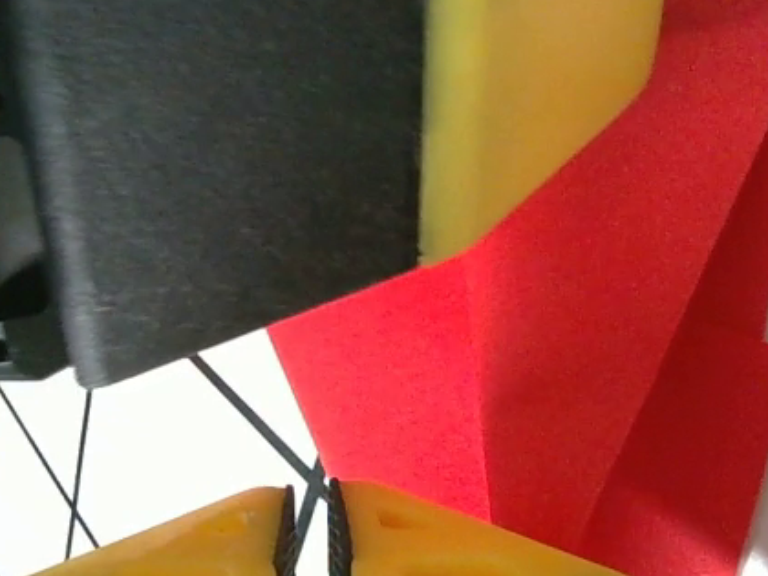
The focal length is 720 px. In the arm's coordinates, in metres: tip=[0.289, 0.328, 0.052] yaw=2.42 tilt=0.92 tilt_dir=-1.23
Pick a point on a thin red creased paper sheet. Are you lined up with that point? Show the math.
Thin red creased paper sheet: pixel (573, 383)
Where the gripper would land if it went straight down: (493, 449)
Offset right in the image: about 0.014 m
Offset up in the image: about 0.013 m
Image right, in the arm's axes = (cos(yaw), sin(yaw)) = (cos(2.42), sin(2.42)) = (-0.751, 0.661)
Image up, in the arm's axes = (-sin(yaw), cos(yaw)) = (-0.661, -0.751)
Move = offset right * image right + offset up * image up = 0.014 * (-0.751, 0.661) + 0.013 * (-0.661, -0.751) = (-0.019, -0.001) m
New position = tip + move = (0.289, 0.328) + (-0.019, -0.001) = (0.270, 0.327) m
Length of the move = sqrt((-0.019)^2 + (-0.001)^2) = 0.019 m
Lined up (within 0.02 m)? 0.019 < 0.02, so yes
